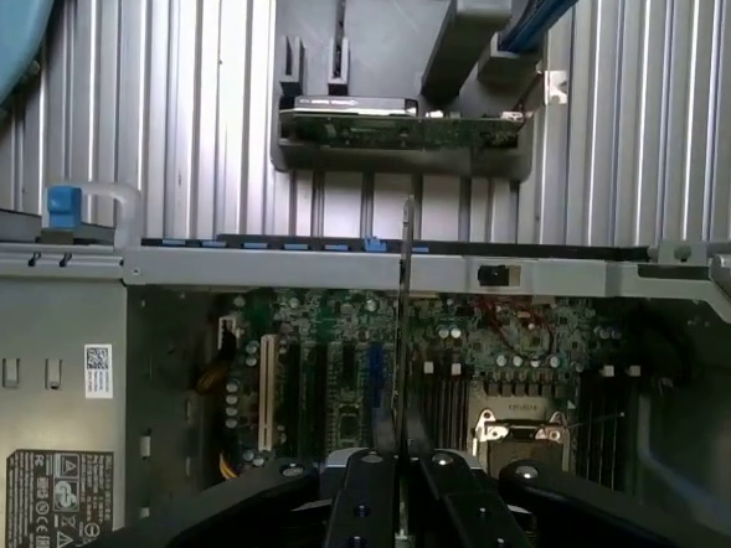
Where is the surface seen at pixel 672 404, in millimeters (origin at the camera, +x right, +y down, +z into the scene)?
(220, 94, 348)

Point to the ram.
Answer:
(405, 303)

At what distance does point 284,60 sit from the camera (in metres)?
0.369

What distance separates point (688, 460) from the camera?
0.328m

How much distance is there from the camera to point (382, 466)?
108 mm

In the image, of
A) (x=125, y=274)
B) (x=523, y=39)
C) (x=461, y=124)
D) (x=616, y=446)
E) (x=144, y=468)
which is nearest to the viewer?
(x=125, y=274)

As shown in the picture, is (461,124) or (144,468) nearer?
(144,468)

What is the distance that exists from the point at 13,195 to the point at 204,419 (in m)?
0.240

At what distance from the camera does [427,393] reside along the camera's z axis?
374 mm

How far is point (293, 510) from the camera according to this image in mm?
98

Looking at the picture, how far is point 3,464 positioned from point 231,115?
0.281 m

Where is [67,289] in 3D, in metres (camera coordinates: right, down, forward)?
(-0.138, 0.007, 0.223)

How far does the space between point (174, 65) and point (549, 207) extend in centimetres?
32.2

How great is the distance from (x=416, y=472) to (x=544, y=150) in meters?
0.348

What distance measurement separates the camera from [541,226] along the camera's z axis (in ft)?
1.303

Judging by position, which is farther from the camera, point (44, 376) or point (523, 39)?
point (523, 39)

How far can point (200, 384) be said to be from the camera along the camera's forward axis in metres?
0.307

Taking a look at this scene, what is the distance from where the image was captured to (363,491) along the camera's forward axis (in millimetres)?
94
